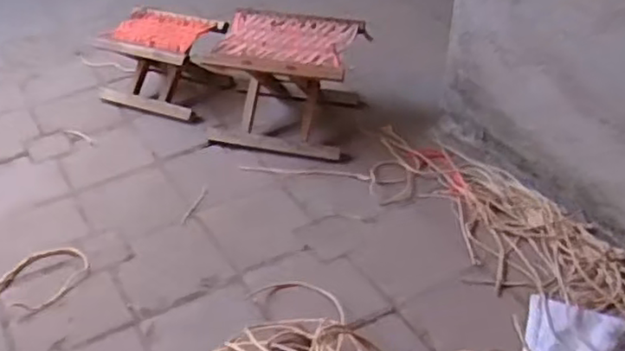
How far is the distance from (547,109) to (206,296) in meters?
0.775

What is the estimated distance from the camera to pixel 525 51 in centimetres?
136.7

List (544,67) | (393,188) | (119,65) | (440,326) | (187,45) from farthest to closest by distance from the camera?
(119,65), (187,45), (393,188), (544,67), (440,326)

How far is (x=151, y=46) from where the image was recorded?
5.266 ft

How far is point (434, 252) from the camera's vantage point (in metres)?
1.357

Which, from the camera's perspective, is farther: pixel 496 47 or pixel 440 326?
pixel 496 47

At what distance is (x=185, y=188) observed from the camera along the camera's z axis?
57.83 inches

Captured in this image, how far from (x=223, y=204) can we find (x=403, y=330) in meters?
0.476

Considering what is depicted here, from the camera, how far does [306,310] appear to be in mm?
1186

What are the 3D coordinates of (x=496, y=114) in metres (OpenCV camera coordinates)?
(0.407, -0.137, 1.516)

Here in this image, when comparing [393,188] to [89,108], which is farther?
[89,108]

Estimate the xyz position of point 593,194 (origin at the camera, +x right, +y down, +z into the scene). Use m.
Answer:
(0.552, 0.035, 1.370)

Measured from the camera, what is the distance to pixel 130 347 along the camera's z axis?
1.105 m

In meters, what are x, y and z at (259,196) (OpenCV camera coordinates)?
(-0.118, 0.046, 1.458)

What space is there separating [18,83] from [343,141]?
0.941 m

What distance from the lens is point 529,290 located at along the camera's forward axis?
127.9 centimetres

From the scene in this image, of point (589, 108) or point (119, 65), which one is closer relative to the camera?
point (589, 108)

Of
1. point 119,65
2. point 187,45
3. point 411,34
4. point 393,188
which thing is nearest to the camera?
point 393,188

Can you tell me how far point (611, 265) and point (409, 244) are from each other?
0.375 m

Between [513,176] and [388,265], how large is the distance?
0.380 meters

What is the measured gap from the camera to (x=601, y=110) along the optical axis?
1267 mm

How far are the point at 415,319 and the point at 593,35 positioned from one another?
595 millimetres

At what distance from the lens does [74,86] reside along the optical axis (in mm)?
1808
